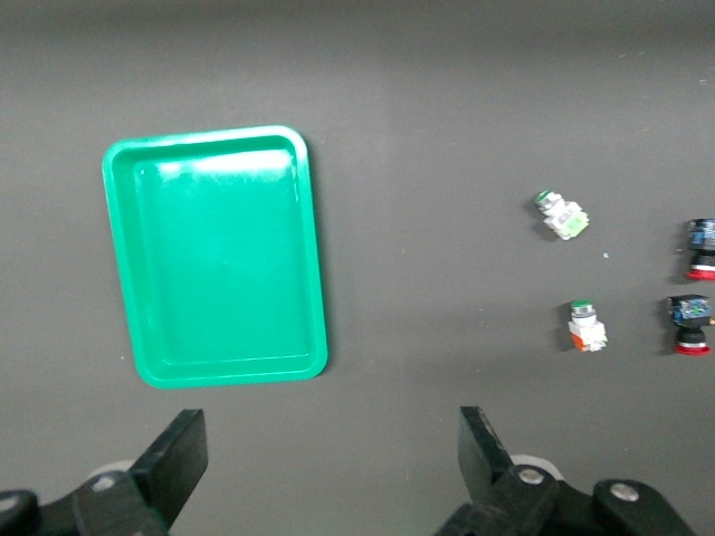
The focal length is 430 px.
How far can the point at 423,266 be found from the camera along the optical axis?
582 mm

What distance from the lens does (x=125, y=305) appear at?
575 mm

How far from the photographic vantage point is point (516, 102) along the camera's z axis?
0.545 metres

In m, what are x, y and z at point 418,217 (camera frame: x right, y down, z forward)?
(0.076, -0.073, 0.572)

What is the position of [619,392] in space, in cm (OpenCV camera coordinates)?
(36.2, 16.8, 60.1)

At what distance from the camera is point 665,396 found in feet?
1.968

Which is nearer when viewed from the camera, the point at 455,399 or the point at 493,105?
the point at 493,105

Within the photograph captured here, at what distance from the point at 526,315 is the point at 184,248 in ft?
1.555

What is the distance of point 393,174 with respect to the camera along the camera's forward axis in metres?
0.564

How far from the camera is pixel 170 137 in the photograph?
538mm

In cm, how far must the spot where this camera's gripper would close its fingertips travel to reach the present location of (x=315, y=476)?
53.1

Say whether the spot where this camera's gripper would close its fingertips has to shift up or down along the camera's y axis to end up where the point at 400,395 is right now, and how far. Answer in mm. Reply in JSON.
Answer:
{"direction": "down", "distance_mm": 112}

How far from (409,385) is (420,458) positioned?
0.371 ft

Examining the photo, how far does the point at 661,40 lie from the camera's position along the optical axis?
1.732 feet

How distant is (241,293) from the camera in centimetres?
59.4

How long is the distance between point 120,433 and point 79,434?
6.1 cm

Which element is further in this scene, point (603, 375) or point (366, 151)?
point (603, 375)

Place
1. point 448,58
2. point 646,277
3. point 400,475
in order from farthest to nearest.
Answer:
point 400,475 > point 646,277 > point 448,58

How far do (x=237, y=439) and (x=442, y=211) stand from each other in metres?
0.438

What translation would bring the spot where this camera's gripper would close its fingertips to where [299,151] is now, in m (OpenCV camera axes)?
(-0.065, -0.212, 0.368)

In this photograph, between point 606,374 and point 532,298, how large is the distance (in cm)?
15.3

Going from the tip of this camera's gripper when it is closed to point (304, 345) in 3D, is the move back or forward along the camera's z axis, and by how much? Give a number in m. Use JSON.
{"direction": "forward", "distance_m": 0.438}

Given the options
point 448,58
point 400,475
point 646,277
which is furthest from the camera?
point 400,475

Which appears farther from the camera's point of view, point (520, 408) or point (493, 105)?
point (520, 408)

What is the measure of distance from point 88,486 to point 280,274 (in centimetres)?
48.9

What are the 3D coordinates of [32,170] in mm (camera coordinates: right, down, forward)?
(-442, -138, 578)

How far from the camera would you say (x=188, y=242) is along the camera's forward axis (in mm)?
586
